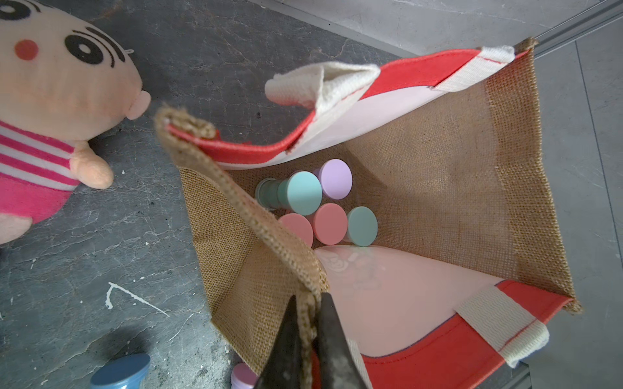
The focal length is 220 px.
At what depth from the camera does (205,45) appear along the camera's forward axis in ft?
0.980

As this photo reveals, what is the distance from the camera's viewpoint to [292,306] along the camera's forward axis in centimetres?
8.7

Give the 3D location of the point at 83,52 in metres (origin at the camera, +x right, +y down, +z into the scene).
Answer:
(-0.187, -0.104, 0.178)

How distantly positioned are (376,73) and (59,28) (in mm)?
252

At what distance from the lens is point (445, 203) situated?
0.711ft

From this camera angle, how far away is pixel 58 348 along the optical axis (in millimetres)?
208

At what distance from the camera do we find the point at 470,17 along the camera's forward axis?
1.455 ft

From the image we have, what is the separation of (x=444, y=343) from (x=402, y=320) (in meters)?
0.024

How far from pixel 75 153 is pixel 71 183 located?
0.087 feet

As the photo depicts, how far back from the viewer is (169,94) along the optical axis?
27.2cm

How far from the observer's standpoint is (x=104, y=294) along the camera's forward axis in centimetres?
22.6

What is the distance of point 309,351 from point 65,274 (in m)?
0.284

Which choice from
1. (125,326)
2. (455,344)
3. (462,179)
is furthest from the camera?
(125,326)

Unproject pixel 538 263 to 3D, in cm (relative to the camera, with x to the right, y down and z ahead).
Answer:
(16.7, 5.3, 16.0)

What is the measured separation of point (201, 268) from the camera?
0.224m

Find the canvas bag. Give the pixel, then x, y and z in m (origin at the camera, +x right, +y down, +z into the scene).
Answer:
(455, 189), at (0.138, 0.002, 0.207)

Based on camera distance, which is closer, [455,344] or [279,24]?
[455,344]

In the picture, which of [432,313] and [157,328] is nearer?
[432,313]
